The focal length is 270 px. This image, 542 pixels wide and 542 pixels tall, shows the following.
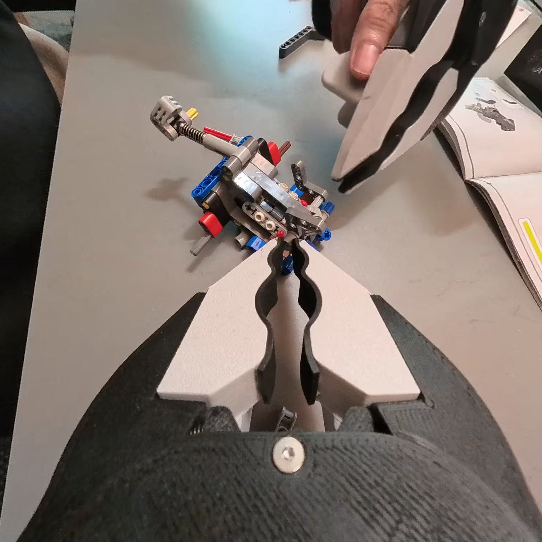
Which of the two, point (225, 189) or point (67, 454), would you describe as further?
point (225, 189)

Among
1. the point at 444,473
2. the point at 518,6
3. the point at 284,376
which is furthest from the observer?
the point at 518,6

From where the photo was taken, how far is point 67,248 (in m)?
0.17

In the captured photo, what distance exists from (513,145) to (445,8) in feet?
0.55

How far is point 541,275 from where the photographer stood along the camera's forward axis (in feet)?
0.59

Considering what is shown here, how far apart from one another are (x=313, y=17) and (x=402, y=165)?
129 mm

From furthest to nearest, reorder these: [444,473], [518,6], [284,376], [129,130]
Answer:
1. [518,6]
2. [129,130]
3. [284,376]
4. [444,473]

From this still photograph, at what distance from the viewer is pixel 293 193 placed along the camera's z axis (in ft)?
0.52

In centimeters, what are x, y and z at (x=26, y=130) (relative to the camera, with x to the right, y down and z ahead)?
(-16.2, -9.4, 19.0)

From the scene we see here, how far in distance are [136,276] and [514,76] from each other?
0.42 meters

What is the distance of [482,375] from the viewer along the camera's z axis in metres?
0.16

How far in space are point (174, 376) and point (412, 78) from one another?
169mm

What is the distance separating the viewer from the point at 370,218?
196mm

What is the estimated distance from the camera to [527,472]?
137mm

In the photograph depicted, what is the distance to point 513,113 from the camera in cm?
24.0

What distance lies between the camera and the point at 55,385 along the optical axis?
5.58 inches

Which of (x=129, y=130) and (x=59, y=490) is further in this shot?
(x=129, y=130)

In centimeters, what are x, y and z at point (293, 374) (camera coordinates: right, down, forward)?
(1.3, 5.7, 15.0)

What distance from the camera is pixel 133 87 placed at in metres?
0.23

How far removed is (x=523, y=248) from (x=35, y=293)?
1.043 feet

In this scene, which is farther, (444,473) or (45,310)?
(45,310)

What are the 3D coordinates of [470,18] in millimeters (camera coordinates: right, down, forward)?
(109, -137, 137)

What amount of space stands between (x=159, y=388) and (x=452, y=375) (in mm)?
72
